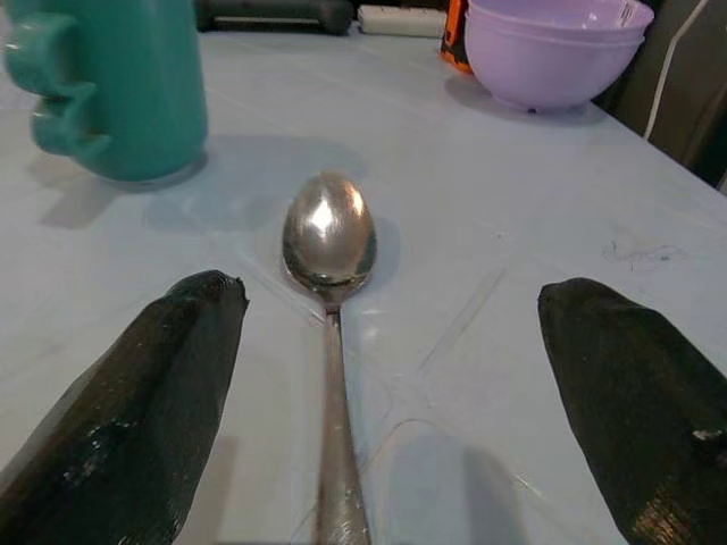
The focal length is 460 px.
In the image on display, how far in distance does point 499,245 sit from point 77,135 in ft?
0.653

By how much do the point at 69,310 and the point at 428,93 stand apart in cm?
33.3

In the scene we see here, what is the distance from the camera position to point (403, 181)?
27.3 cm

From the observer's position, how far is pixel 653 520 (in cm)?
6.5

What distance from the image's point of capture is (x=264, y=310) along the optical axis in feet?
0.584

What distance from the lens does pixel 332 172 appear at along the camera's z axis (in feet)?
0.896

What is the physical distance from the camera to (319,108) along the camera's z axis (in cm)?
35.4

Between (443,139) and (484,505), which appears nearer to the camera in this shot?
(484,505)

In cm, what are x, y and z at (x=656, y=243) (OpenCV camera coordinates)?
(15.4, -1.3, 24.1)

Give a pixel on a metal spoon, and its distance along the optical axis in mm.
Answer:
[331, 242], 185 mm

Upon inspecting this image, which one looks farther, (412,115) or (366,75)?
(366,75)

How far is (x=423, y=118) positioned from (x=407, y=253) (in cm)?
17.8

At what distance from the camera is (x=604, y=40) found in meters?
0.323

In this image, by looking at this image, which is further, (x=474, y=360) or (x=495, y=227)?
(x=495, y=227)

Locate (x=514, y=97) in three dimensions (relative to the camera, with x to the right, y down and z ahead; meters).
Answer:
(0.122, -0.139, 0.374)

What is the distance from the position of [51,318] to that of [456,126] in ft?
0.944

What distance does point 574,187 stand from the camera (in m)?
0.285

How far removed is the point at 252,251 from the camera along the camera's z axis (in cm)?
20.7
